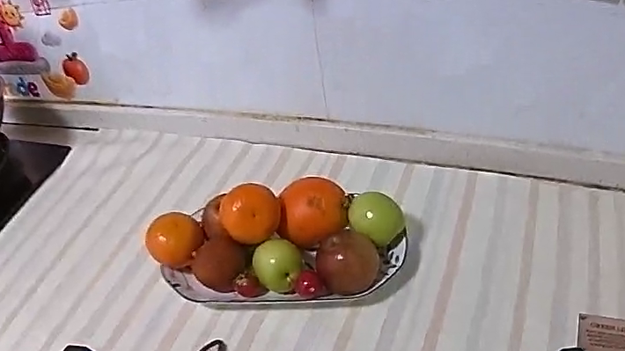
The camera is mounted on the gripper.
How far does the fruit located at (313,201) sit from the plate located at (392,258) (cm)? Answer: approx. 10 centimetres
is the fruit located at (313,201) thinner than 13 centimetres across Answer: yes
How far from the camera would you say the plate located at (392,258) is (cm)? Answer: approx. 58 centimetres
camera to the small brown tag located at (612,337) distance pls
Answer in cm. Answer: approx. 48 centimetres
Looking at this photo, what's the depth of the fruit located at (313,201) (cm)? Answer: approx. 57 centimetres
